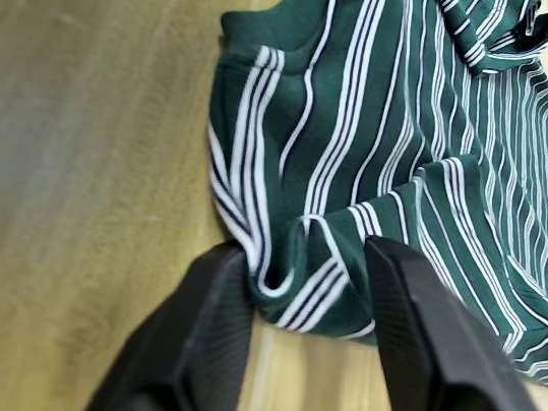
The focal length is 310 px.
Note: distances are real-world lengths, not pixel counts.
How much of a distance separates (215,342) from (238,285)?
1.7 cm

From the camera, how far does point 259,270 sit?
90mm

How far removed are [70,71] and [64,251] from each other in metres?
0.047

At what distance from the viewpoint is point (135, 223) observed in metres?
0.087

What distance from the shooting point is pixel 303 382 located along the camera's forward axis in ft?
0.362

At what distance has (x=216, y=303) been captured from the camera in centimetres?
6.7

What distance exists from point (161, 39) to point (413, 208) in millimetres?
117

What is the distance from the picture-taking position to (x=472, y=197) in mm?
167

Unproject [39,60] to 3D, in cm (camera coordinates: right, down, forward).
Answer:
(-5.9, -3.6, 8.1)

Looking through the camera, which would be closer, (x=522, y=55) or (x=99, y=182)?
(x=99, y=182)

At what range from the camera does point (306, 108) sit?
0.350 feet

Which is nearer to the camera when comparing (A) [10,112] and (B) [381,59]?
(A) [10,112]

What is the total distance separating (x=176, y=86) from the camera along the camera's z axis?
0.324 feet

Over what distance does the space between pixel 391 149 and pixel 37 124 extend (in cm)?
12.6

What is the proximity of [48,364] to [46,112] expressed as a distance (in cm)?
6.1

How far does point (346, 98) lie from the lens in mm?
122

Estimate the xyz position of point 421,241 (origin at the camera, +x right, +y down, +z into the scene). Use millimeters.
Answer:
(68, 17, 140)

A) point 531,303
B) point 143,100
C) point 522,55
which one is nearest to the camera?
point 143,100

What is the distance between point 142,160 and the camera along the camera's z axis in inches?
3.55

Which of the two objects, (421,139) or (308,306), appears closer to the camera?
(308,306)

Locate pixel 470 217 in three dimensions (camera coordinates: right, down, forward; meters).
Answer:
(0.107, 0.006, 0.166)

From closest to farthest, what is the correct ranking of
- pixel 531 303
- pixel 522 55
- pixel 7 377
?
1. pixel 7 377
2. pixel 531 303
3. pixel 522 55

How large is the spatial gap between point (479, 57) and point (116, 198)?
252 mm
